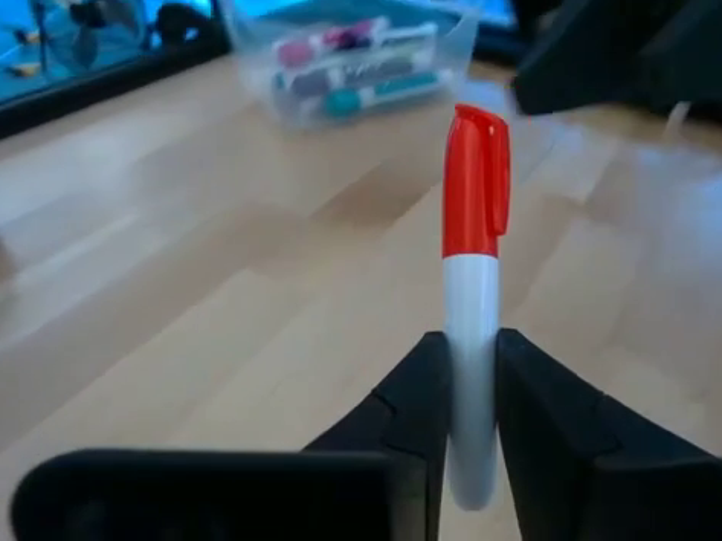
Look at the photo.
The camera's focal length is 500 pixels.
What distance is the red cap located at x=478, y=145 from the camera at? A rough figure will do. Answer: 4 in
Check whether the width of the red cap located at x=478, y=145 is under 1 in. Answer: yep
